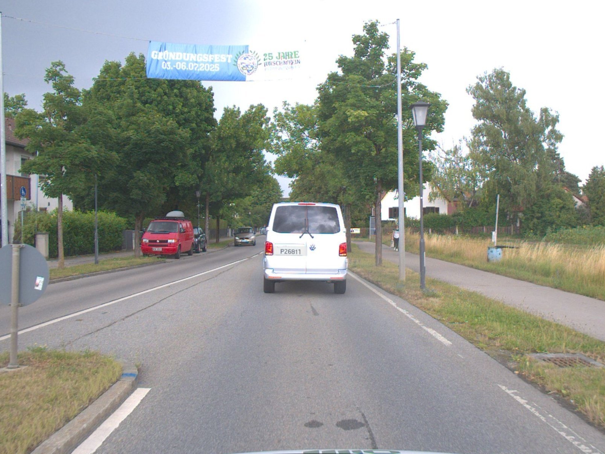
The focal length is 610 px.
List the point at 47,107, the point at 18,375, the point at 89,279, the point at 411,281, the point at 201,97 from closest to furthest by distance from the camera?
1. the point at 18,375
2. the point at 411,281
3. the point at 89,279
4. the point at 47,107
5. the point at 201,97

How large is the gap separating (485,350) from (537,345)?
0.78 m

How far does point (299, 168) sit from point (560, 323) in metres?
25.1

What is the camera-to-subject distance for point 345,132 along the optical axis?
22337mm

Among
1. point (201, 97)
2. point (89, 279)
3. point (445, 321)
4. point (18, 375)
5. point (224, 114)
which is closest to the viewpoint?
point (18, 375)

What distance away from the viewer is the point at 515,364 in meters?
6.78

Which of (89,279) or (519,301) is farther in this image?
(89,279)

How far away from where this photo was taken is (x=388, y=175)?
808 inches

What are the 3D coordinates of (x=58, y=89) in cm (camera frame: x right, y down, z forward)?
(-805, -431, 2032)

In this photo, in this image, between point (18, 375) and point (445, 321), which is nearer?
point (18, 375)

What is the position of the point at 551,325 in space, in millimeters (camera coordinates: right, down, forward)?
(3852, 1451, 9345)

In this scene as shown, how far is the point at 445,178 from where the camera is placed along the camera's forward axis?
67.8m

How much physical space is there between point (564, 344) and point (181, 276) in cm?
1326

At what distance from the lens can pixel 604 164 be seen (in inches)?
2535

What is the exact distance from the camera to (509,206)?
2505 inches

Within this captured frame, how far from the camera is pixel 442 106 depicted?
21.1 meters

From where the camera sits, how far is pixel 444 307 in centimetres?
1108

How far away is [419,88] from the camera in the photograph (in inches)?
848

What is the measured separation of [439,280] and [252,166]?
33078mm

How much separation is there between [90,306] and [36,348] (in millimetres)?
5098

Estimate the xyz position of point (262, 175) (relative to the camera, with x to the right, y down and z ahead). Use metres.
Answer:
(-3.04, -3.75, 46.97)

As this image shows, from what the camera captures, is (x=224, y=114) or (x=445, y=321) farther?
(x=224, y=114)

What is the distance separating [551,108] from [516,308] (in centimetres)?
5751
